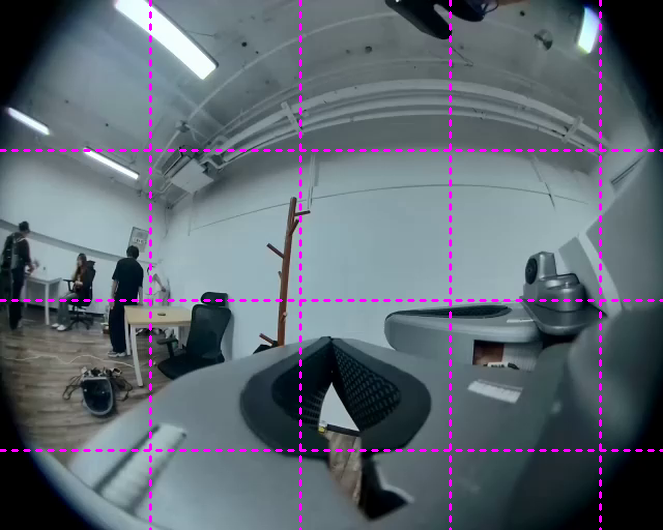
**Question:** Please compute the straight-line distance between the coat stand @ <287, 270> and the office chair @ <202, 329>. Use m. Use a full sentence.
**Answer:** Between the coat stand @ <287, 270> and the office chair @ <202, 329>, the distance is 1.57 meters.

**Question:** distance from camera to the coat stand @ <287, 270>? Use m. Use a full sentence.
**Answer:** The depth of the coat stand @ <287, 270> is 0.69 meters.

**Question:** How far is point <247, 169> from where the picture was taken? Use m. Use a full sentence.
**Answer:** The range from the camera to point <247, 169> is 2.07 meters.

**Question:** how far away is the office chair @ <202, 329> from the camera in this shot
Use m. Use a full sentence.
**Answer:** The image puts the office chair @ <202, 329> at a depth of 1.36 meters.

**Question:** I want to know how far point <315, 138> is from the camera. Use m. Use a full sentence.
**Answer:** The scene depth at point <315, 138> is 1.71 meters.

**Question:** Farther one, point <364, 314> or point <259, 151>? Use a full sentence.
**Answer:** Of point <364, 314> and point <259, 151>, the one sitting further away is point <259, 151>.

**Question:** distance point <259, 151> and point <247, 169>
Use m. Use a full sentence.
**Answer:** The direct distance between point <259, 151> and point <247, 169> works out to 0.36 meters.

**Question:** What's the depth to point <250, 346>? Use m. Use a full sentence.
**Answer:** The distance between the lens and point <250, 346> is 1.43 meters.

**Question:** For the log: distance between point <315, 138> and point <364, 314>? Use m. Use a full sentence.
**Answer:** Point <315, 138> and point <364, 314> sit about 2.16 meters from each other.

